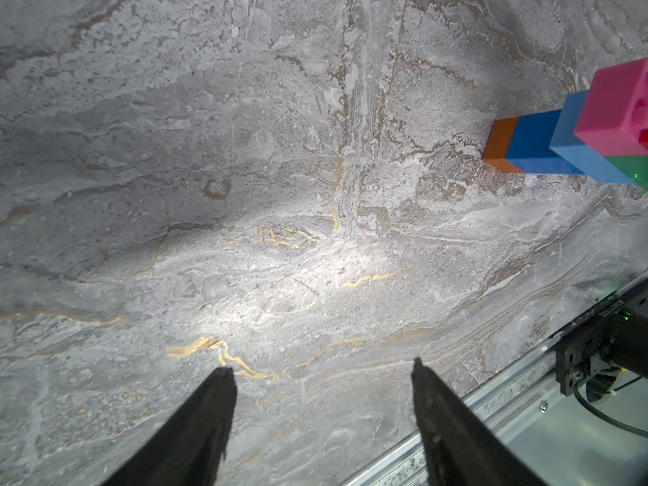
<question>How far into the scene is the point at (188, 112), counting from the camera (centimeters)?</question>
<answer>14.0</answer>
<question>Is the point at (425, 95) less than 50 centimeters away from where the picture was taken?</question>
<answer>yes</answer>
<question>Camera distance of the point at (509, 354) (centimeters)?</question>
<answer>28.9</answer>
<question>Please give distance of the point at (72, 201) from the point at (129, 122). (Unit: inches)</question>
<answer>1.8</answer>
